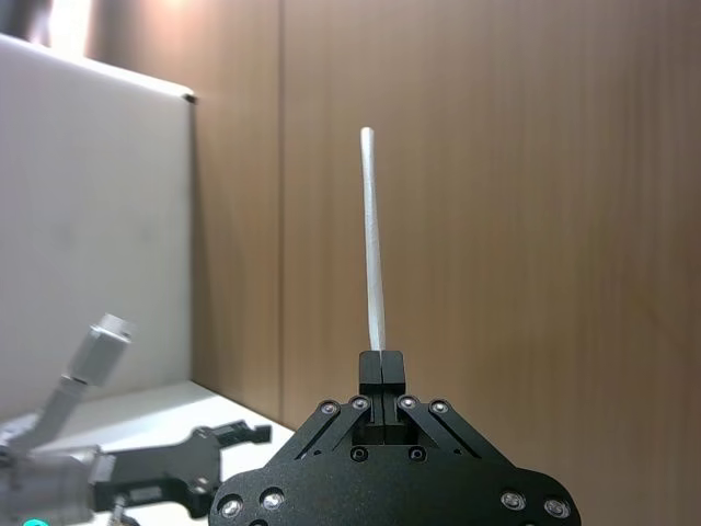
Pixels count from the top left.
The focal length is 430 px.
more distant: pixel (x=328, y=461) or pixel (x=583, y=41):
Pixel (x=583, y=41).
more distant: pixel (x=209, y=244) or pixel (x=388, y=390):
Pixel (x=209, y=244).
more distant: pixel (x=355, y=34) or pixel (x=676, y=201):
Pixel (x=355, y=34).
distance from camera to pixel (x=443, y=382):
523 millimeters.
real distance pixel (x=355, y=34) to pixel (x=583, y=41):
313 millimeters.
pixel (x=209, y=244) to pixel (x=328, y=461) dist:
873 millimeters.
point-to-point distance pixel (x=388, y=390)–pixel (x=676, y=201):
337 millimeters.
